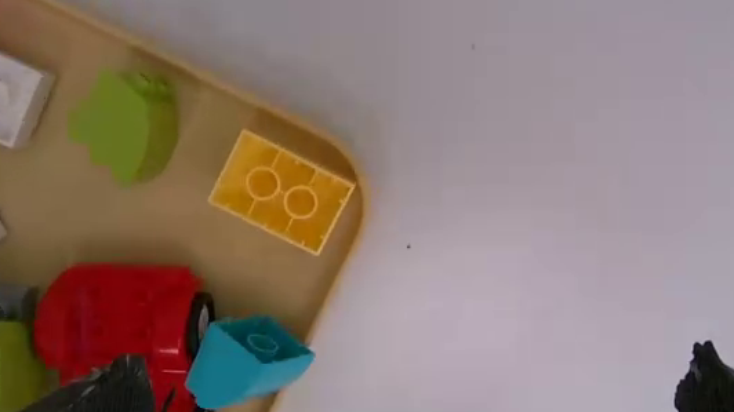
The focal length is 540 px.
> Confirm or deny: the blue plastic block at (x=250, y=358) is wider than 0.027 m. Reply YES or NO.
YES
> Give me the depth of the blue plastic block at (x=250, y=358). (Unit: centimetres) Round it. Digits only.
20
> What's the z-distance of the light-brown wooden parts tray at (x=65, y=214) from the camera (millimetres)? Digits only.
229
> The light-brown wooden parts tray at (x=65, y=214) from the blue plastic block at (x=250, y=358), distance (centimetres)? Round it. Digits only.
11
